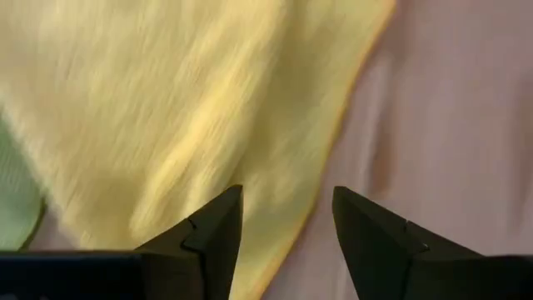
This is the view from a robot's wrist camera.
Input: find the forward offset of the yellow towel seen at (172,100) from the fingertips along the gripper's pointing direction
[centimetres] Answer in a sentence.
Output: The axial distance from the jaws to the yellow towel seen at (172,100) is 6.7 centimetres.
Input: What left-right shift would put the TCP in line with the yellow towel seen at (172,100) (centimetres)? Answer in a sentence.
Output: The lateral move that lines the hand up with the yellow towel seen at (172,100) is 6.8 centimetres left.
